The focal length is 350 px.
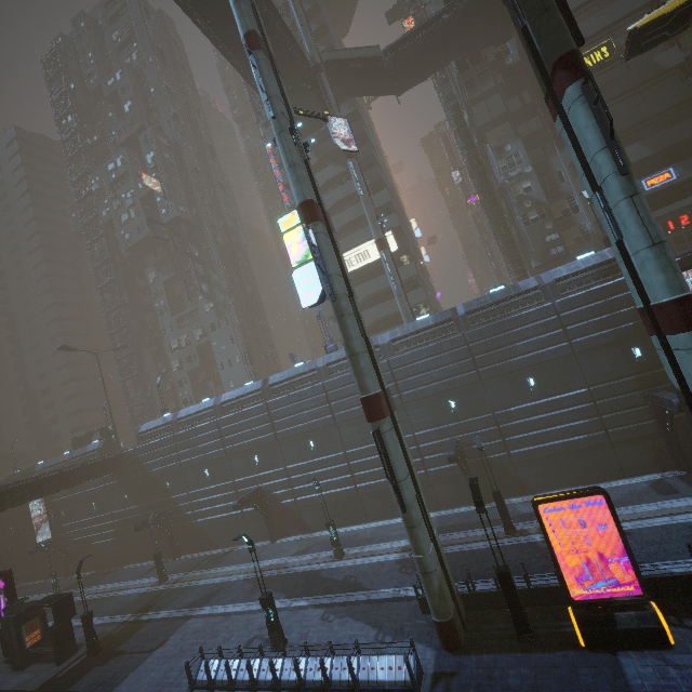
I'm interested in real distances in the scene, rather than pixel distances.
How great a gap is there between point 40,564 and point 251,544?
47.2m

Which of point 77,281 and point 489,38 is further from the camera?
point 77,281

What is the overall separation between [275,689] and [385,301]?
3352 cm

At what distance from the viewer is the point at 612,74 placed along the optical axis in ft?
98.2

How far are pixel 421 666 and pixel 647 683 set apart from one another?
6.86m

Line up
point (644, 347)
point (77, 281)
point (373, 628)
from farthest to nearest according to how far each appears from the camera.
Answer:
point (77, 281) → point (644, 347) → point (373, 628)

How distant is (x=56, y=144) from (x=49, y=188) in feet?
44.1

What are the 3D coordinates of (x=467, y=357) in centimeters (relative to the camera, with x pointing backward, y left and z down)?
(-2502, -879, 82)

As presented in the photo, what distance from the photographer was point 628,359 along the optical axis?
2167 cm

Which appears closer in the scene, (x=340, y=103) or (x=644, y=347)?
(x=644, y=347)

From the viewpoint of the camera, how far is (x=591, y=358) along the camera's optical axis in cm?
2238

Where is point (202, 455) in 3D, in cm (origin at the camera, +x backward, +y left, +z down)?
(-3403, 1409, 1079)

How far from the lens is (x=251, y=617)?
2000 centimetres

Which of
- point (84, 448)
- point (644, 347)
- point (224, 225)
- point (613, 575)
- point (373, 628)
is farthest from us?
point (224, 225)

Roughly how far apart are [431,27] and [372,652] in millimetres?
44721

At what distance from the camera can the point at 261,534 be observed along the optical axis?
31.8 m

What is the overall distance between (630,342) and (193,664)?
30.7 metres

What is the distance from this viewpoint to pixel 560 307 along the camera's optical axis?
22.8 meters

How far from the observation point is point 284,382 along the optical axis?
31.1 m

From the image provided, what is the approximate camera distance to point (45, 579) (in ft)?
143

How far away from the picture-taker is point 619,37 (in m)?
29.8

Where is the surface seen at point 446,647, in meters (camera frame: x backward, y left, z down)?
(-13.21, -3.82, 11.50)

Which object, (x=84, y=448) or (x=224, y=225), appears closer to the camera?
(x=84, y=448)
